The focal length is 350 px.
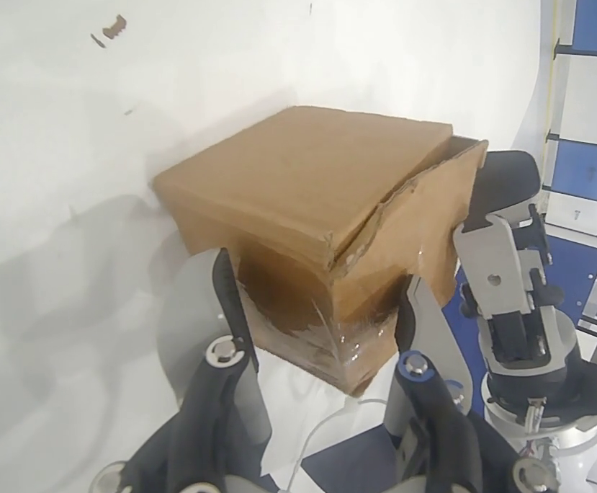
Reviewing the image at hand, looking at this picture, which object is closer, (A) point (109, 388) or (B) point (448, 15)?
(A) point (109, 388)

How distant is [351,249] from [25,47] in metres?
0.103

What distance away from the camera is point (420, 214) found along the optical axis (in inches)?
4.54

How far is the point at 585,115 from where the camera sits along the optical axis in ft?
11.260

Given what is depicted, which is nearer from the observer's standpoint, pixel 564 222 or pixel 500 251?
pixel 500 251

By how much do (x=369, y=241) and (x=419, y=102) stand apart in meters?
0.212

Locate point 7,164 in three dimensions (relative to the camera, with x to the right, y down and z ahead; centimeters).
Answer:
(-8.1, -2.3, 10.2)

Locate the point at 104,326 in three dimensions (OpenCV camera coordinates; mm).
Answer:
(-75, 31, 135)

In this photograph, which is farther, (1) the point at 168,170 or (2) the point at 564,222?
(2) the point at 564,222

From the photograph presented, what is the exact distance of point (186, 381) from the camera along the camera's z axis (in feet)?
0.316

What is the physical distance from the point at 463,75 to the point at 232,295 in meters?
0.318

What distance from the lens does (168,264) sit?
0.149 meters

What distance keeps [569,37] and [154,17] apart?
4.069m

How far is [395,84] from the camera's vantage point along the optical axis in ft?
0.772

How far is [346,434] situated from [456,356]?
347 millimetres

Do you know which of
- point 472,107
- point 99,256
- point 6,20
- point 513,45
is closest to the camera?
point 6,20

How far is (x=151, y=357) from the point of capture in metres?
0.155

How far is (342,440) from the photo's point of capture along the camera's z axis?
37.5 centimetres

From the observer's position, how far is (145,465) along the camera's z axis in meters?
0.071

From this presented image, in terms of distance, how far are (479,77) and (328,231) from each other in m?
0.348

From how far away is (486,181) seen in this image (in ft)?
0.731

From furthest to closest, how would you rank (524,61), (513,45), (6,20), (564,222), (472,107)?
(564,222), (524,61), (513,45), (472,107), (6,20)

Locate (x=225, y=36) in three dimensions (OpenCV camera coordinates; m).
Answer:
(-0.027, -0.079, 0.139)
